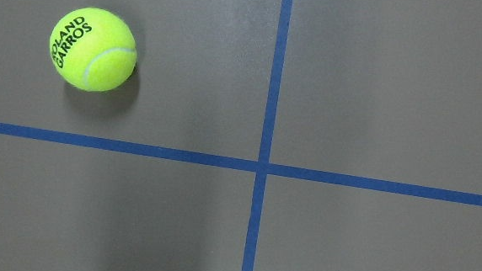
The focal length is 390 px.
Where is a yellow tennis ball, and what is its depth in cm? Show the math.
Position in the image: (92, 42)
Opposite edges: (50, 49), (135, 49)
Apparent size = 135 − 50 = 85 px
Real size ≈ 6.5 cm
Depth = focal length × real size / apparent size = 390 × 6.5 / 85 = 29.8 cm
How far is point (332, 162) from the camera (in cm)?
35.7
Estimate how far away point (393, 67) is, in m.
0.367
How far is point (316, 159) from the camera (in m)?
0.357
